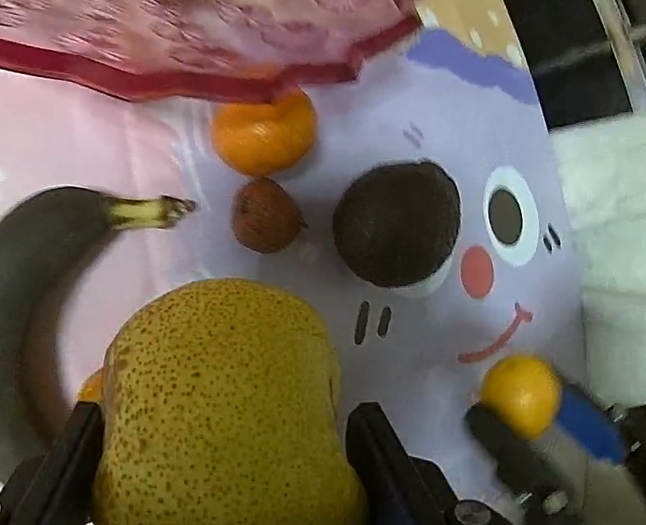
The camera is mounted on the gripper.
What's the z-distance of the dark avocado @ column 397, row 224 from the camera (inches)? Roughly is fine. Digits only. 8
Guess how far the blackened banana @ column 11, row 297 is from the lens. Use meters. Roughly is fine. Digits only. 0.15
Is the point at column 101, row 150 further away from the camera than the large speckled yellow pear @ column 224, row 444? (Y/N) Y
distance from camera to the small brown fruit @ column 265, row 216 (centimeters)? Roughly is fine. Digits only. 21
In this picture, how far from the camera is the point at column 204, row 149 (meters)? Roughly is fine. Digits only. 0.22
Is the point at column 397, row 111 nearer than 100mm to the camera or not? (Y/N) N
